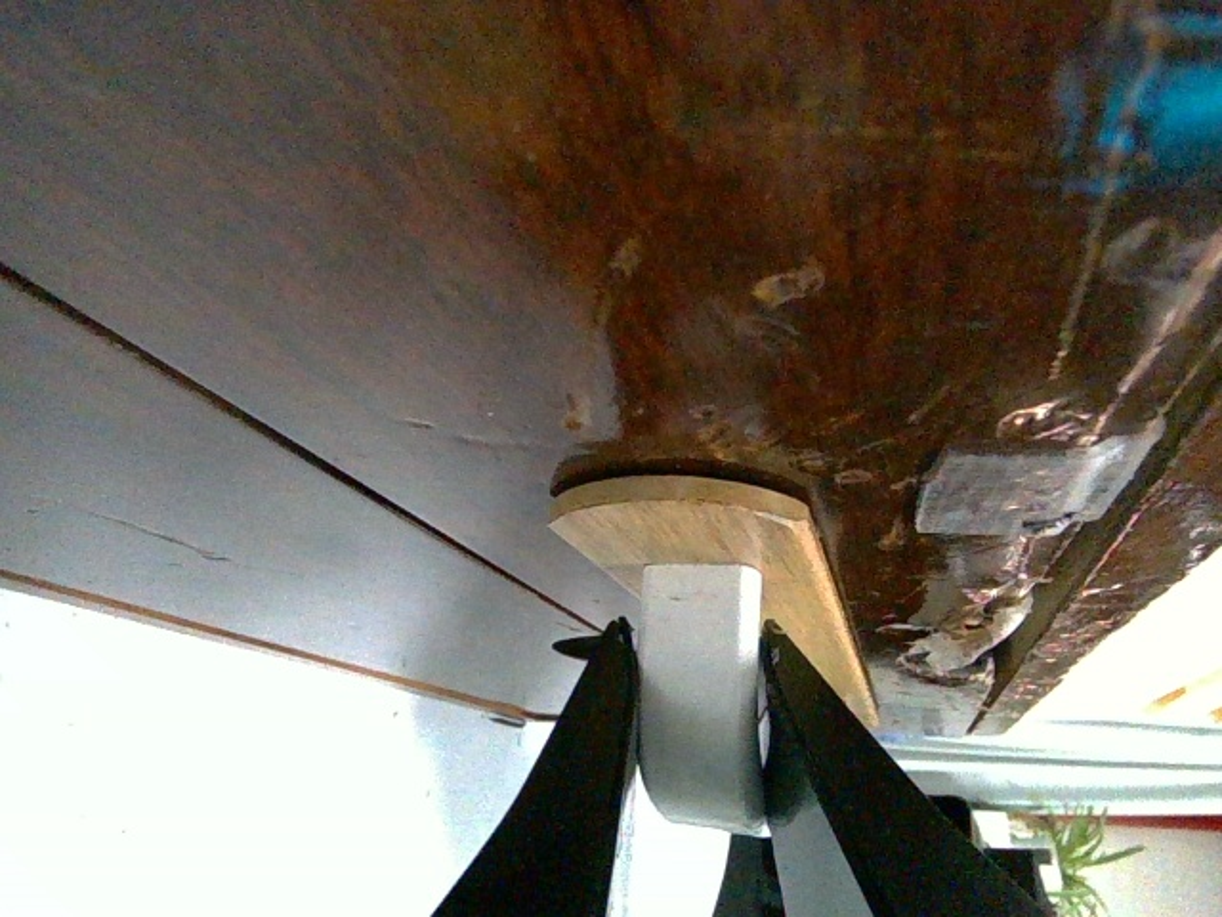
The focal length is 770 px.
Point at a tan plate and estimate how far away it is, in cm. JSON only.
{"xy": [716, 535], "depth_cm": 8.1}
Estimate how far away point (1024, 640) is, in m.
0.136
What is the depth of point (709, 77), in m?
0.037
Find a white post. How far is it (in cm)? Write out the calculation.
Position in the image: (699, 688)
Opposite edges: (701, 564), (701, 826)
Apparent span = 826 - 564 = 262 px
True span ≈ 3.0 cm
Distance from the camera = focal length × true span / apparent span = 770 × 3.0 / 262 = 8.8 cm
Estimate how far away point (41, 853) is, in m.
0.160
